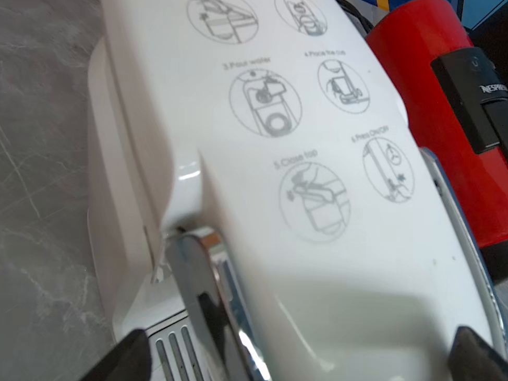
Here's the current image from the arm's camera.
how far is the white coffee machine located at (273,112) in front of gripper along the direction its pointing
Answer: Around 44 mm to go.
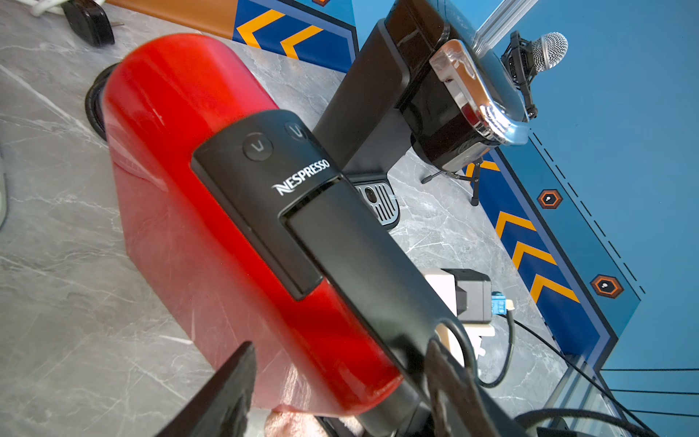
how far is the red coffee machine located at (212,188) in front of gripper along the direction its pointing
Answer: Around 30 mm to go.
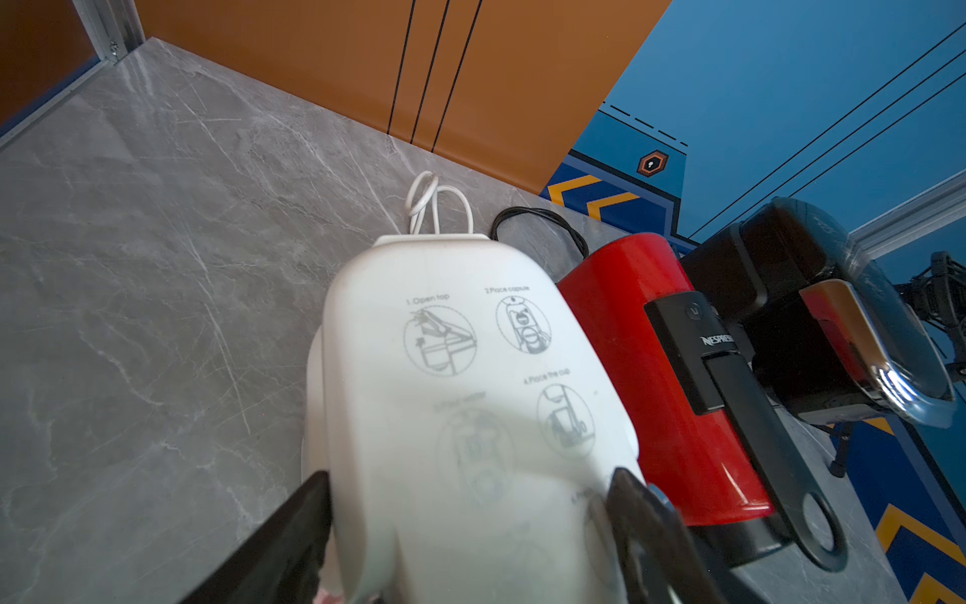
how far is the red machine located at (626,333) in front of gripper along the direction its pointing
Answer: Around 140 mm to go.
